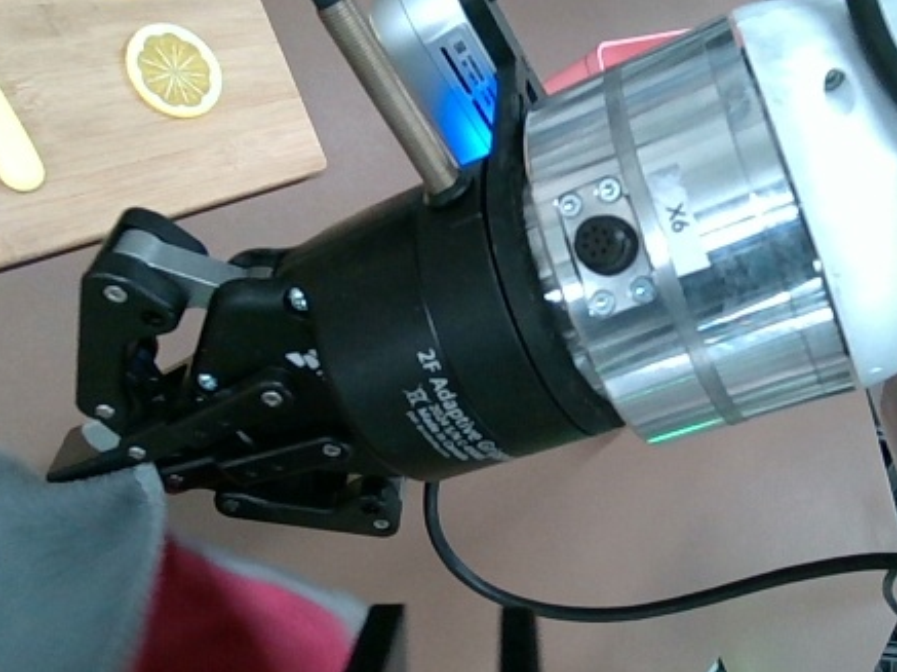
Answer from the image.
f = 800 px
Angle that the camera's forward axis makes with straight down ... 42°
